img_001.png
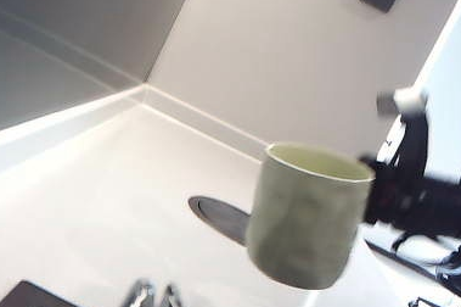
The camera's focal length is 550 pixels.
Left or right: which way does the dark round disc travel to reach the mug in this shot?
right
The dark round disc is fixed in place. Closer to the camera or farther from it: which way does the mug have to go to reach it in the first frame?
farther
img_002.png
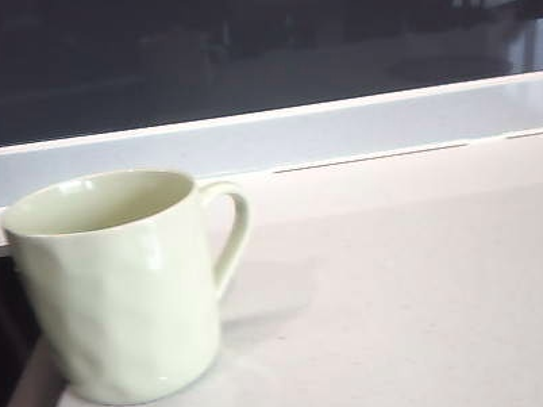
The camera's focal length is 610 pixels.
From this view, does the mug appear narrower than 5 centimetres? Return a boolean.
false
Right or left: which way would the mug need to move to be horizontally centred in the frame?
right
